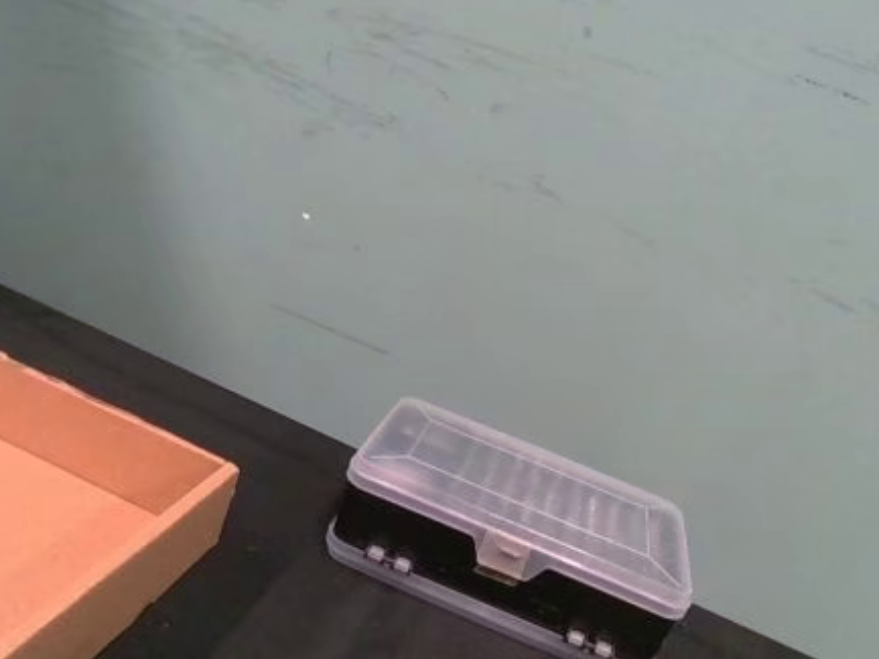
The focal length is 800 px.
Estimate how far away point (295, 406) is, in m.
0.77
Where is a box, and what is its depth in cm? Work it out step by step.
Pixel: (461, 514)
Endpoints: (349, 469), (687, 609)
Span in the image = sqrt((687 - 349)**2 + (609 - 469)**2) = 366 px
Actual span ~ 15.0 cm
Depth = focal length * actual span / span in the image = 800 * 15.0 / 366 = 32.8 cm
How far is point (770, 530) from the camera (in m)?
0.66
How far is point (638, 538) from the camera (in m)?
0.36
